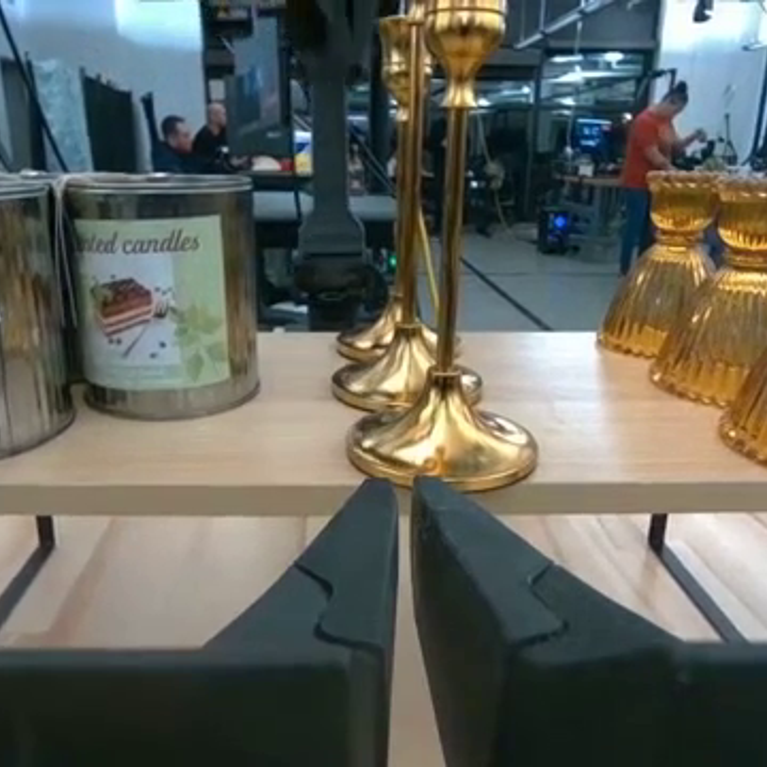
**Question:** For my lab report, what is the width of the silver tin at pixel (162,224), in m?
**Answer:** Around 0.070 meters

